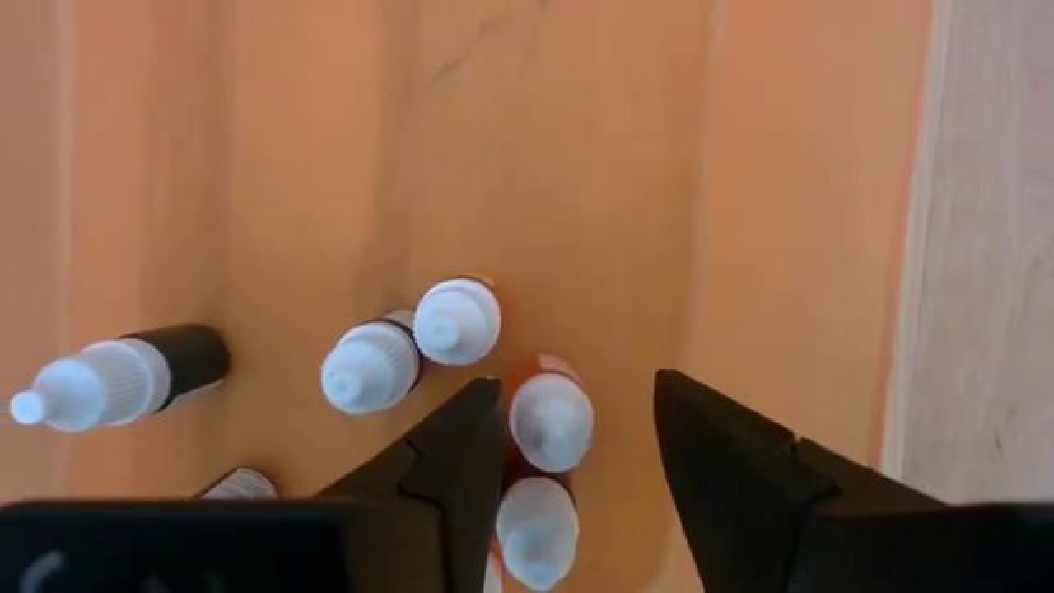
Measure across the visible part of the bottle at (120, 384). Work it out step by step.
Actual size ≈ 1.7 cm
Opposite edges: (106, 341), (132, 421)
Apparent size = √((132 − 106)² + (421 − 341)²) = 84 px
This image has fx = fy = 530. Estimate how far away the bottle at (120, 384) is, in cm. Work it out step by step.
Distance = focal length × actual size ÷ apparent size = 530 × 1.7 ÷ 84 = 10.7 cm
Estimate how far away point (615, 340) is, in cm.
13.6
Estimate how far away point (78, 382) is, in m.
0.096
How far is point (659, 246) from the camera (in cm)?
13.5
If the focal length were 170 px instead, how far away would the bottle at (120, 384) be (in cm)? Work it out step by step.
Distance = focal length × actual size ÷ apparent size = 170 × 1.7 ÷ 84 = 3.4 cm
